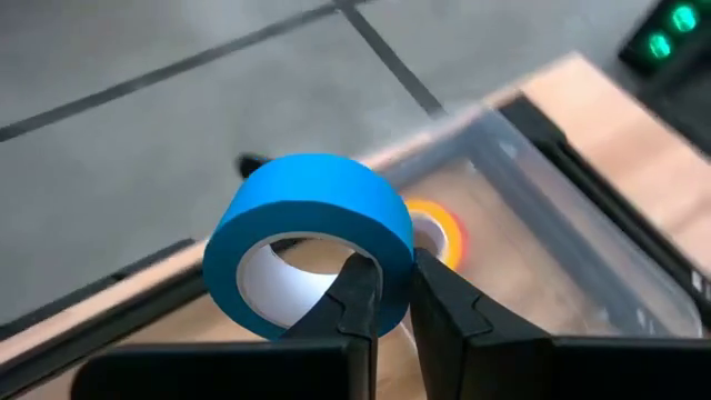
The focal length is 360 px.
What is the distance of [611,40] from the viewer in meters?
1.698

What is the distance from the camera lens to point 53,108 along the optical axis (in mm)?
1453

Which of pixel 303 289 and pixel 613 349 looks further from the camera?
pixel 303 289

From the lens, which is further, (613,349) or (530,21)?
(530,21)

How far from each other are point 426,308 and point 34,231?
1595mm

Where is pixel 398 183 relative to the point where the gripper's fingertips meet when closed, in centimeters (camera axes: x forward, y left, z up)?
(21.2, -2.2, 3.3)

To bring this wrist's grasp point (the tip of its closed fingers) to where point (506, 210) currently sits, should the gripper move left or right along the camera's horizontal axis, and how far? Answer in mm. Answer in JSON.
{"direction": "right", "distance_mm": 117}

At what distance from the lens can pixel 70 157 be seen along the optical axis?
134.8 cm

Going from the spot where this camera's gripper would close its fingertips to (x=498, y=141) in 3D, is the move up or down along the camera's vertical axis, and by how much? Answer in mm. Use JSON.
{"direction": "up", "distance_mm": 72}

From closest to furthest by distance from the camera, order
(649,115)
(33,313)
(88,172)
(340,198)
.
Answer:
(340,198), (649,115), (33,313), (88,172)

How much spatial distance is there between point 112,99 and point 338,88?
37.10 inches

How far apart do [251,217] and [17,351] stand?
0.927 ft

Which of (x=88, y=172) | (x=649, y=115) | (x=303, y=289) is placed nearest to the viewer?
(x=303, y=289)

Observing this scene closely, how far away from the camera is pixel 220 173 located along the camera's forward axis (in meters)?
1.328

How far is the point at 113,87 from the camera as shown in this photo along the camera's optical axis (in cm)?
151.7

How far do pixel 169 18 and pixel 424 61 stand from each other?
4.106ft

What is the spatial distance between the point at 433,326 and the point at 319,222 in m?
0.037

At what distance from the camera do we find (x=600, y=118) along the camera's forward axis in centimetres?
36.7

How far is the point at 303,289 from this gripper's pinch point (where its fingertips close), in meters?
0.042

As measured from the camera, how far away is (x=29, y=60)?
61.75 inches

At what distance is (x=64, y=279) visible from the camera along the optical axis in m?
1.135

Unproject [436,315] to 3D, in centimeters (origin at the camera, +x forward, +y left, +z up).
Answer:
(7.3, -1.5, -2.3)

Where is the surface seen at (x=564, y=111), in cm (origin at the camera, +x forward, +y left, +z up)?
(37.0, -21.1, 9.2)

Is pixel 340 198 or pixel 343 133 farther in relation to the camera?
pixel 343 133

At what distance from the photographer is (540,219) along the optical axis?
310 mm

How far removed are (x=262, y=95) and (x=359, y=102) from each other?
40.9 centimetres

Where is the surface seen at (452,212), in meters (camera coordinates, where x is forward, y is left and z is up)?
(0.314, -0.079, -0.011)
